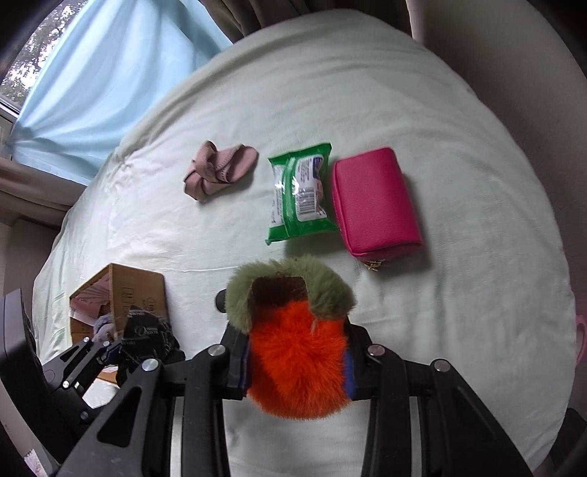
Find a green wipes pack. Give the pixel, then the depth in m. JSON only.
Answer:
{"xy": [299, 194], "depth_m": 0.210}

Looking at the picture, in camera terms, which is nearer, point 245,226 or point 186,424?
point 186,424

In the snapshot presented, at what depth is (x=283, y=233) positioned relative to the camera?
0.729ft

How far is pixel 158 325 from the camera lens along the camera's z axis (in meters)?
0.133

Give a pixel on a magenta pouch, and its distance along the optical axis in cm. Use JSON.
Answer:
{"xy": [375, 202], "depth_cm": 17.7}

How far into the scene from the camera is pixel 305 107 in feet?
0.917

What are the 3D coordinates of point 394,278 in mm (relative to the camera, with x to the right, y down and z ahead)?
(95, 26, 193)

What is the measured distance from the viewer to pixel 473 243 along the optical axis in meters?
0.165

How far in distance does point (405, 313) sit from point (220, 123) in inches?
15.99

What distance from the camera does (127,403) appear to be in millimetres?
45

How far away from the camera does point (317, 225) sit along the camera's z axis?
207 millimetres

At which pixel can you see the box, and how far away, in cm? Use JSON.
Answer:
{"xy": [135, 289], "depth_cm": 25.9}

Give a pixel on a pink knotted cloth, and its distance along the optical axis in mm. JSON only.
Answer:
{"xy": [219, 170], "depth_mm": 277}

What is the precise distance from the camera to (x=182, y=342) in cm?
28.1

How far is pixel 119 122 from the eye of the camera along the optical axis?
0.656 metres

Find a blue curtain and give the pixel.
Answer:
[109, 73]

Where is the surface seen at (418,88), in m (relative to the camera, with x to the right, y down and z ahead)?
(0.174, -0.224, 0.214)

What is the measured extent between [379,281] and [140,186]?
20.56 inches

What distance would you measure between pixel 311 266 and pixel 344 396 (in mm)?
52

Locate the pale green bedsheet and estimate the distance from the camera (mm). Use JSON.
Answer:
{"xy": [458, 293], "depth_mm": 164}

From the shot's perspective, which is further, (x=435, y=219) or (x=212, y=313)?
(x=212, y=313)

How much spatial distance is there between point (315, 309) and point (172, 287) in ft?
0.988
